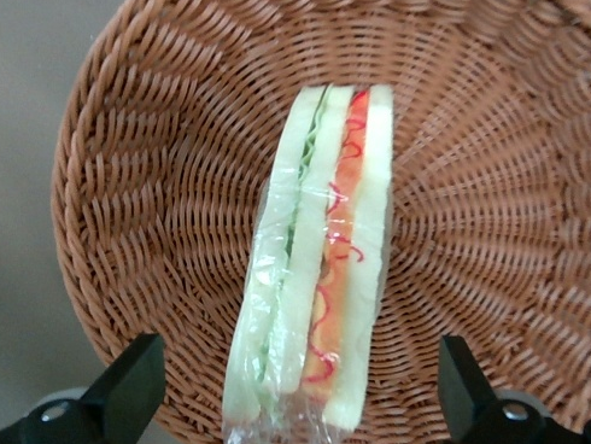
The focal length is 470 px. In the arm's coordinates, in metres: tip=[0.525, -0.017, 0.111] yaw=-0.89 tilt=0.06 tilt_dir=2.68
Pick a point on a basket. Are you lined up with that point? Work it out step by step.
Basket: pixel (542, 181)
Spot straight below the gripper: (305, 343)
Offset right in the picture ≈ 0.115 m
Offset up in the picture ≈ 0.041 m
Picture right, in the arm's axes = (cos(yaw), sin(yaw)) = (cos(-0.89), sin(-0.89)) = (0.629, -0.777)
Picture up, in the arm's axes = (-sin(yaw), cos(yaw)) = (0.777, 0.629)
Move = offset right × picture right + offset up × picture up = 0.115 × (0.629, -0.777) + 0.041 × (0.777, 0.629) = (0.104, -0.064) m
New position = tip + move = (0.525, -0.017) + (0.104, -0.064) = (0.629, -0.081) m
Length of the move = √(0.104² + (-0.064)²) = 0.122 m
Lined up (within 0.02 m)? 0.122 ≥ 0.02, so no
